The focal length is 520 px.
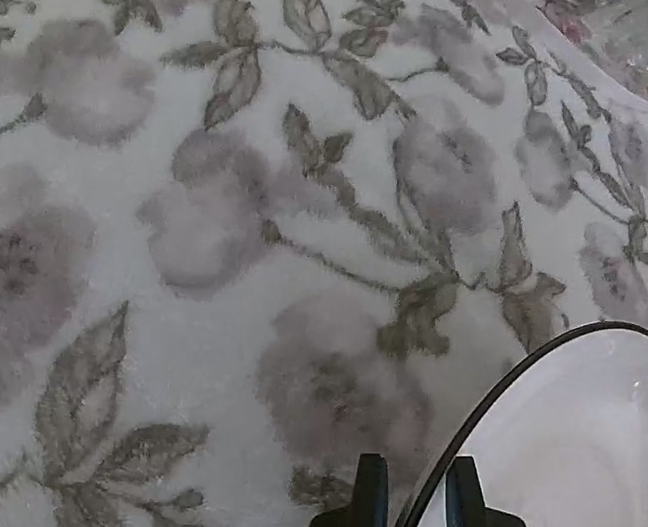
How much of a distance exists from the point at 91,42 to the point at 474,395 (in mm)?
210

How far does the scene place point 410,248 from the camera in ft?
0.665

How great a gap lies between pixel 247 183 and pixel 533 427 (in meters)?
0.128

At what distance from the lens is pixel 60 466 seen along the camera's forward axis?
0.427ft

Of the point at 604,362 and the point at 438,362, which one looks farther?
the point at 438,362

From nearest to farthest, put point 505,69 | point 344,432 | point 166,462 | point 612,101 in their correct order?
point 166,462 < point 344,432 < point 505,69 < point 612,101

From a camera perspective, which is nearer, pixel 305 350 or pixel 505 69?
pixel 305 350

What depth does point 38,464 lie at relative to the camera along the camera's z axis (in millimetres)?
128

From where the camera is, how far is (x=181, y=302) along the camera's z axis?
0.531ft

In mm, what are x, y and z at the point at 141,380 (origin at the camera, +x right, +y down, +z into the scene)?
(-57, 34, 149)

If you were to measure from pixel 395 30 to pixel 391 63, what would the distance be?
1.01 inches

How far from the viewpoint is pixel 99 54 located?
0.579 ft

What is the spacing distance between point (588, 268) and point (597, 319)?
2.8cm

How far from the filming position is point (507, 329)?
0.690ft

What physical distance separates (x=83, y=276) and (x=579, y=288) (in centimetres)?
22.6

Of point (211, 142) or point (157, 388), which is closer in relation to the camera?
point (157, 388)

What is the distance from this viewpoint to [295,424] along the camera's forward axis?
0.163 m

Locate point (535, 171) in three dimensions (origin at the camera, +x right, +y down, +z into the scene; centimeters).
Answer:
(11.0, -5.2, 25.4)

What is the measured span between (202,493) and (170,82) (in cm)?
14.7

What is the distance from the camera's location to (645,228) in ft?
0.951

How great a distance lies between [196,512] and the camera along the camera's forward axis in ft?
0.463

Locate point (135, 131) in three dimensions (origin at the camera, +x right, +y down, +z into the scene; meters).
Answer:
(-0.069, -0.048, 0.173)

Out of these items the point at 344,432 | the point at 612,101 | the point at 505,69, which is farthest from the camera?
the point at 612,101
